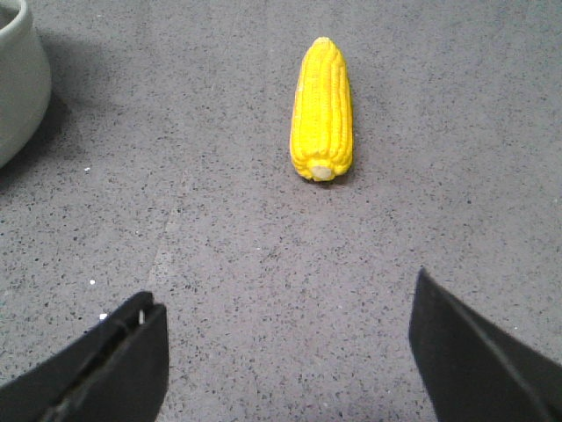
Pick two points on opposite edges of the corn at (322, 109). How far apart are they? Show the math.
Real size ≈ 4.9 cm
Endpoints: (293, 109), (351, 109)
Size in the image = 351 - 293 = 58 px
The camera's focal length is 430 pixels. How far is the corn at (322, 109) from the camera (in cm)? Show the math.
Distance from the camera = focal length × real size / size in the image = 430 × 4.9 / 58 = 36.3 cm
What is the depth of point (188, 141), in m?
0.388
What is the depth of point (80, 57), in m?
0.456
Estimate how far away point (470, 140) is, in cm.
40.3
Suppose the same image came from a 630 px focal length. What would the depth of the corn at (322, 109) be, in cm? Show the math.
Distance from the camera = focal length × real size / size in the image = 630 × 4.9 / 58 = 53.2 cm
